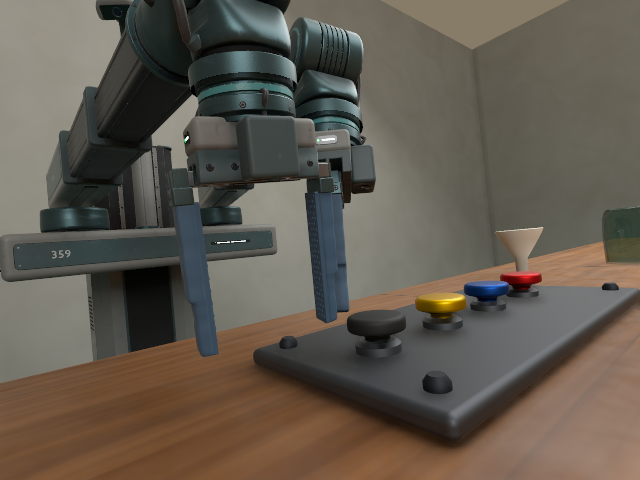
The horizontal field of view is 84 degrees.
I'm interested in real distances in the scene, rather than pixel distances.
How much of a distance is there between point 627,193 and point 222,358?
13.281 ft

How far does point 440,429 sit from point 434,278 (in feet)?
11.101

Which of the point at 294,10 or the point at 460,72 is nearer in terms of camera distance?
the point at 294,10

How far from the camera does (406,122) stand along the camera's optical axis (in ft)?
10.791

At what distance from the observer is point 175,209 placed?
21.7 cm

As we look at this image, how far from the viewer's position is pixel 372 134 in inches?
117.41

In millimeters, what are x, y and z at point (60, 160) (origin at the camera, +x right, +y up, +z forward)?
(-443, 136, 613)

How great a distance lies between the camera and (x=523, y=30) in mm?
3759

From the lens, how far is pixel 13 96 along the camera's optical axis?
154.1cm

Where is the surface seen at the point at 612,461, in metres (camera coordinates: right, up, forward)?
(0.122, -0.092, 0.149)

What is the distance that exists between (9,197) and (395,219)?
2.515m

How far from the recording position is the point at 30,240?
2.238 ft

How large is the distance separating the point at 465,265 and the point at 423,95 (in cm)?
177.0

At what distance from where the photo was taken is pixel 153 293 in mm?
1029

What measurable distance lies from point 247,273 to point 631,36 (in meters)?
3.819

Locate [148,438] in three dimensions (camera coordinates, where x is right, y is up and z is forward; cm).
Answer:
(-9.9, -11.4, 20.6)

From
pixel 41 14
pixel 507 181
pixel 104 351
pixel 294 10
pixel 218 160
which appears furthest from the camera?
pixel 507 181

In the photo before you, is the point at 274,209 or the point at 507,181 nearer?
the point at 274,209

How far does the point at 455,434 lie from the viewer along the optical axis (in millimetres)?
169

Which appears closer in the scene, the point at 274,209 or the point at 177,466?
the point at 177,466

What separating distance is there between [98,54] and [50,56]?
0.202 metres

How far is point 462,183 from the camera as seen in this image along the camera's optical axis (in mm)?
3835

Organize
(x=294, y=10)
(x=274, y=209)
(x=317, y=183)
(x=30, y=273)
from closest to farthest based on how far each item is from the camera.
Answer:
(x=317, y=183), (x=30, y=273), (x=274, y=209), (x=294, y=10)
